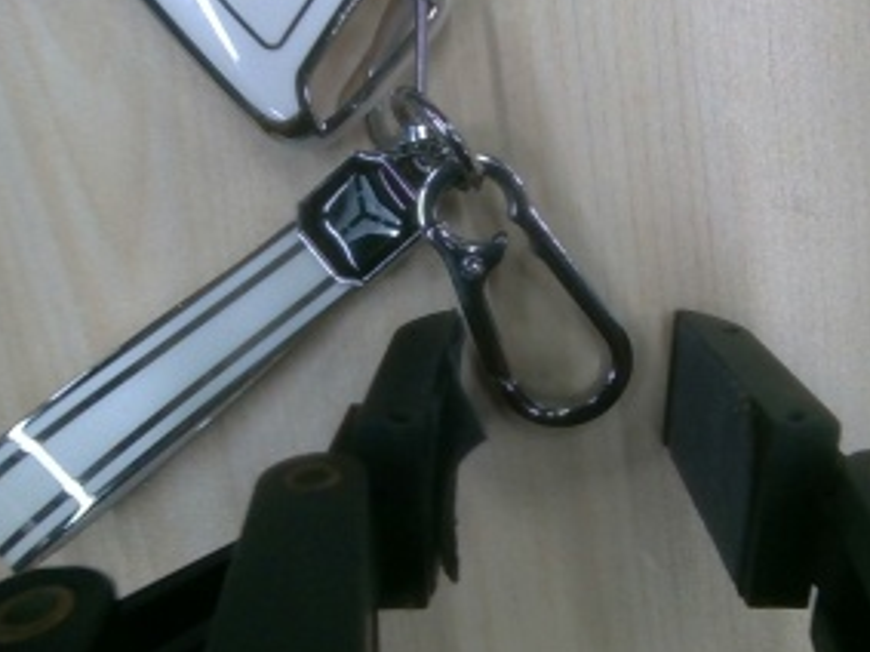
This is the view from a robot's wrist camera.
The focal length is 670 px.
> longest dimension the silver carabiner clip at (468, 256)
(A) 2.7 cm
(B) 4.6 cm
B
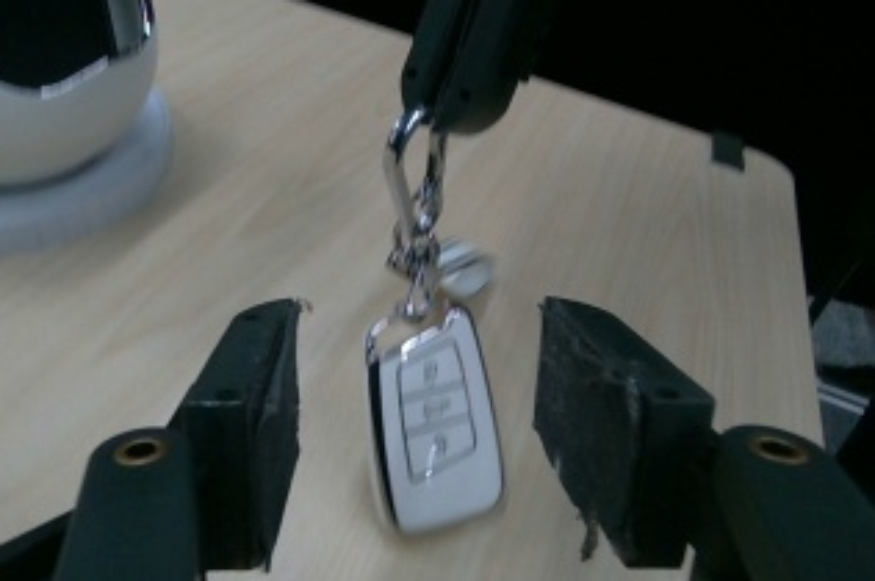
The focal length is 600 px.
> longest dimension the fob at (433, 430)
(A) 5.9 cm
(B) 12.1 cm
A
